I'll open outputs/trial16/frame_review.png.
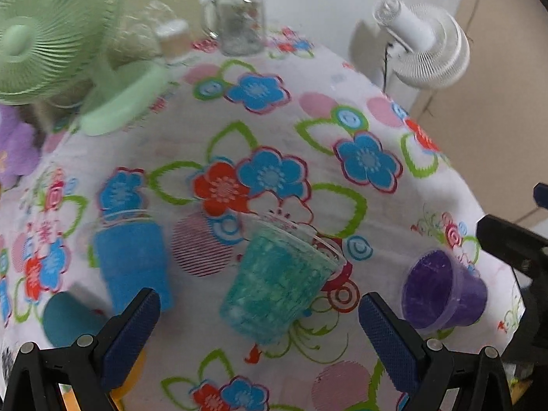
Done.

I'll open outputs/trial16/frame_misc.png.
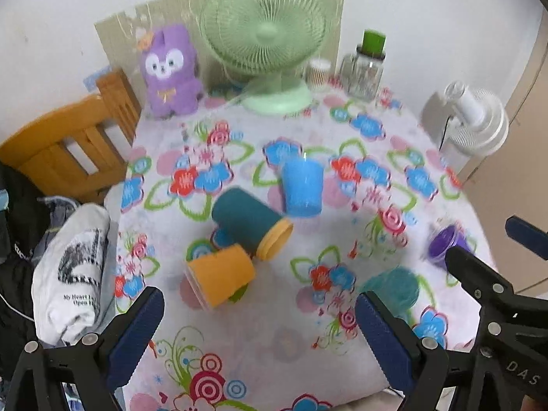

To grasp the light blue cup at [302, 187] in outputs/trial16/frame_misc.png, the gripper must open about 0.063 m.
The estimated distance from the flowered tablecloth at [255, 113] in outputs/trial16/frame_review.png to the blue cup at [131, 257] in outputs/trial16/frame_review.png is 0.219 m.
